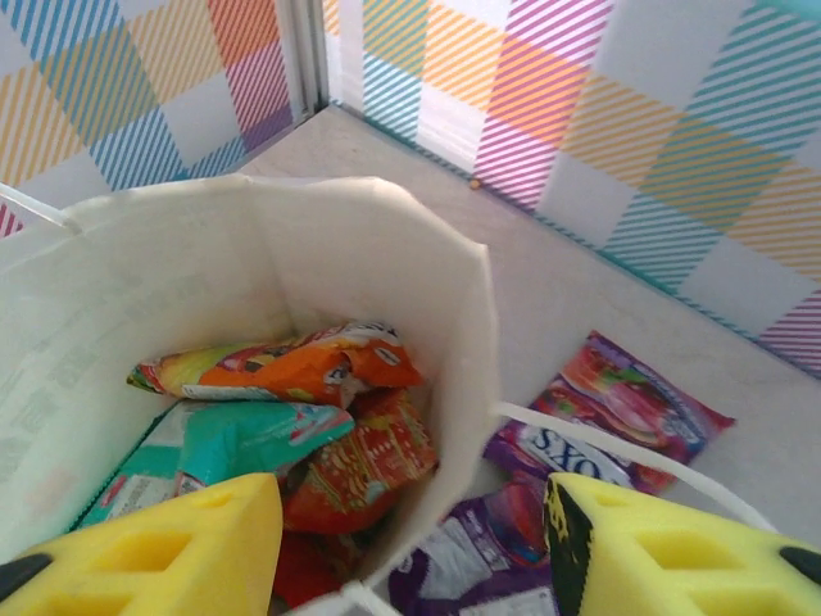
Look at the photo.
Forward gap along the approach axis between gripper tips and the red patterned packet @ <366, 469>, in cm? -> roughly 12.5 centimeters
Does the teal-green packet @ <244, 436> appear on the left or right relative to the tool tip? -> left
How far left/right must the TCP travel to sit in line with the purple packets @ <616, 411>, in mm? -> right 172 millimeters
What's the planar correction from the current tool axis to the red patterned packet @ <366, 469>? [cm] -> left 2.1 centimeters, then down 11.2 centimeters
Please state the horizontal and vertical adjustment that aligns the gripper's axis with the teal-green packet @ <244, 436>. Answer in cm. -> left 7.7 centimeters, then down 8.5 centimeters
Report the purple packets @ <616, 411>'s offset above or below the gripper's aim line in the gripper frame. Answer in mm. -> down 186 millimeters
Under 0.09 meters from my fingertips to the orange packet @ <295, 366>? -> nope
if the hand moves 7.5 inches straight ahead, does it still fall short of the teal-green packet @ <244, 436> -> nope
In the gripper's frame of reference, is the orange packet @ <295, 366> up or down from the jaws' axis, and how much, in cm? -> down 6.2 centimeters
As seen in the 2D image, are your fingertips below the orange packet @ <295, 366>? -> yep
